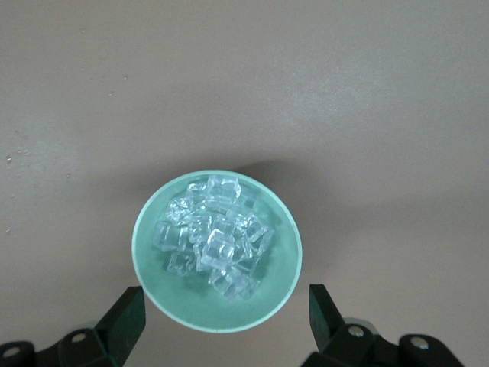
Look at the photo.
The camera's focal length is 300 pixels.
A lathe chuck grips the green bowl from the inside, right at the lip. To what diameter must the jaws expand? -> Around 5.1 in
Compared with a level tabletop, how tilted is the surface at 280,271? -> Around 46°
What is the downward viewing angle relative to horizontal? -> Around 80°
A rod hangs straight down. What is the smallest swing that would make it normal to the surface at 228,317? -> Around 66°
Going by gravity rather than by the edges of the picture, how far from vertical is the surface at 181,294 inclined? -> Around 32°
